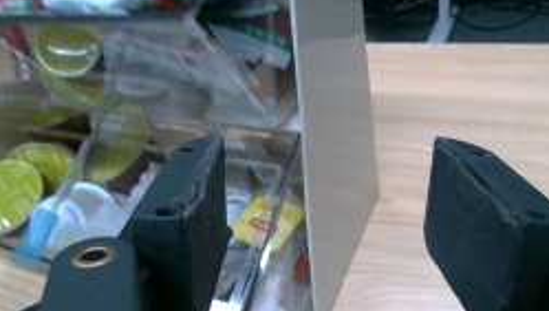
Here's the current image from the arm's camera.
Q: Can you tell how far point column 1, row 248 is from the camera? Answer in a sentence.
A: Looking through the camera, point column 1, row 248 is about 27.6 centimetres away.
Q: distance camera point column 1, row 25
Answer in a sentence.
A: By my estimate, point column 1, row 25 is 19.3 centimetres from the camera.
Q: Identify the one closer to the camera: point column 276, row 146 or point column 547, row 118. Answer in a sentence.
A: In the comparison between point column 276, row 146 and point column 547, row 118, the closer to the camera is point column 276, row 146.
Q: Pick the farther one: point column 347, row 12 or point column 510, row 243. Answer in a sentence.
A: Given point column 347, row 12 and point column 510, row 243, the farther one from the lens is point column 347, row 12.
